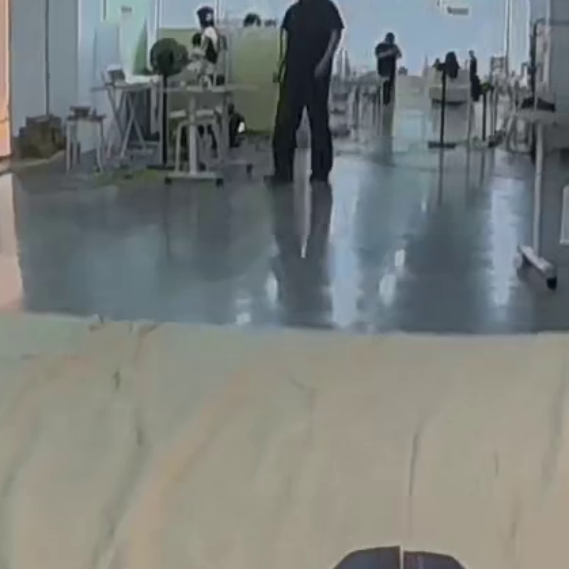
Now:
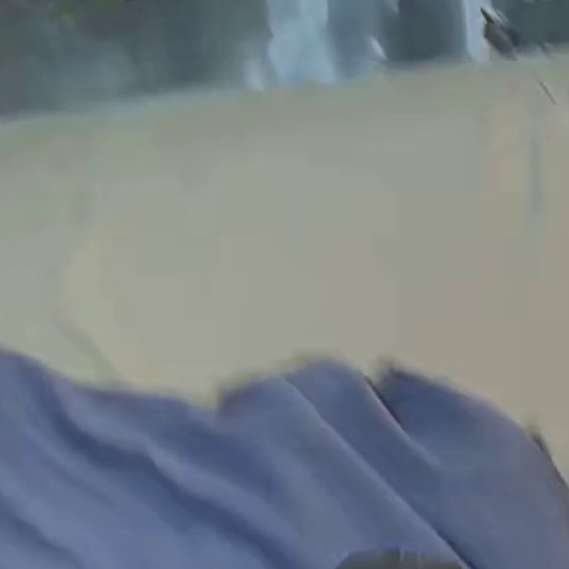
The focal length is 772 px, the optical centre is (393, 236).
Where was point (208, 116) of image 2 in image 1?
[271, 359]
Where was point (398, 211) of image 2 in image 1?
[472, 509]
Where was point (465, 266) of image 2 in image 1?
out of view
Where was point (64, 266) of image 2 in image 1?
[124, 511]
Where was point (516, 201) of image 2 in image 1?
out of view
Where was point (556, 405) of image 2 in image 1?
out of view
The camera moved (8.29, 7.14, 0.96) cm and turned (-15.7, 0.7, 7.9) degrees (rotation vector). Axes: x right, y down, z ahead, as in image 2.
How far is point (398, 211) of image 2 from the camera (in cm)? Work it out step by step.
Match in image 1: (472, 509)
Lens distortion: too large to triangulate
Estimated depth: about 73.4 cm
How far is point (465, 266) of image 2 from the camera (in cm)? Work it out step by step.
Match in image 1: out of view, so can't triangulate
Estimated depth: about 63.2 cm
